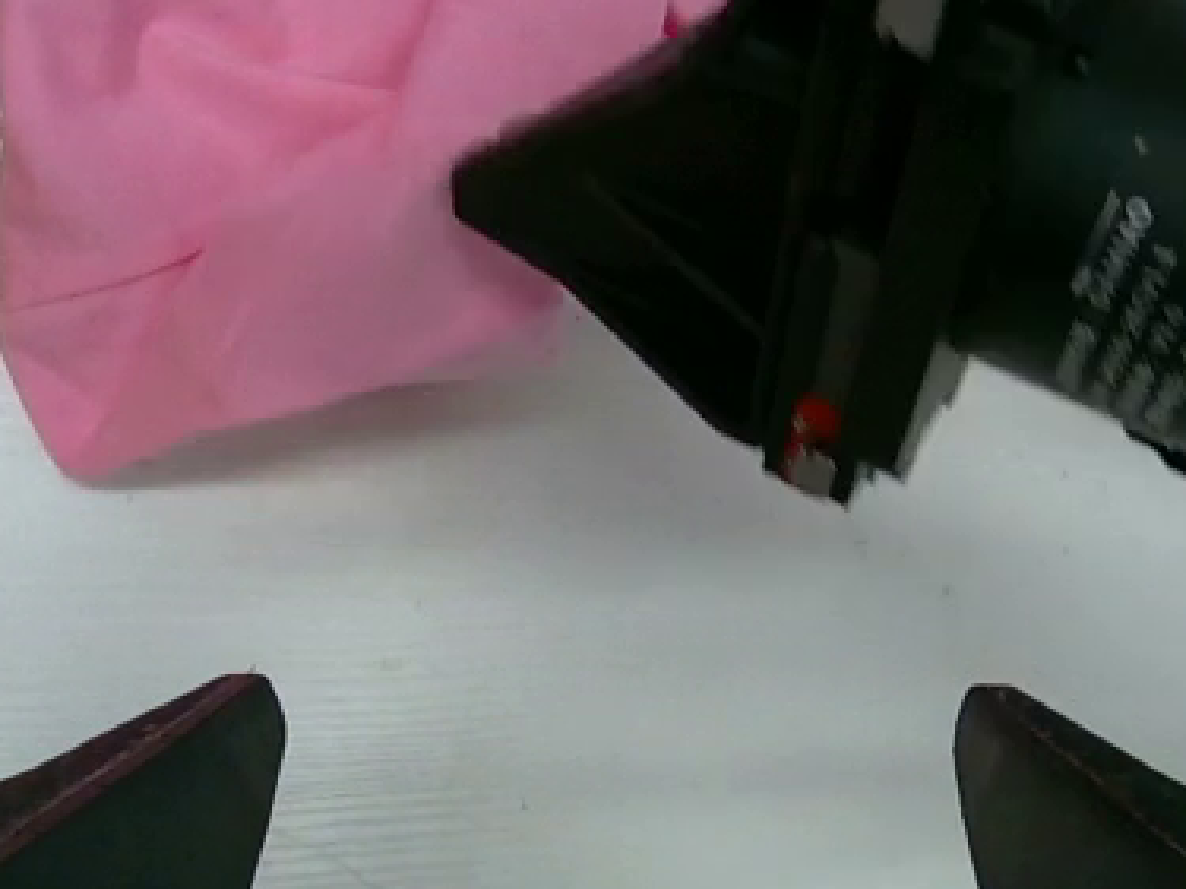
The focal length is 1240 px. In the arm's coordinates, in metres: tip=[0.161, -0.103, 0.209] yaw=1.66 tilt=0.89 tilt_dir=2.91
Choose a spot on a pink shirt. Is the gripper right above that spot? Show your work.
Pink shirt: pixel (270, 137)
Going straight down, the gripper lands at: (378, 588)
Offset right in the image ≈ -0.028 m
Offset up in the image ≈ 0.117 m
Image right, in the arm's axes = (cos(yaw), sin(yaw)) = (cos(1.66), sin(1.66)) = (-0.089, 0.996)
Image up, in the arm's axes = (-sin(yaw), cos(yaw)) = (-0.996, -0.089)
Move = offset right × image right + offset up × image up = -0.028 × (-0.089, 0.996) + 0.117 × (-0.996, -0.089) = (-0.114, -0.038) m
Goal = tip + move = (0.161, -0.103) + (-0.114, -0.038) = (0.047, -0.141) m
Length of the move = √((-0.114)² + (-0.038)²) = 0.120 m
Lined up (within 0.02 m)? 0.120 ≥ 0.02, so no
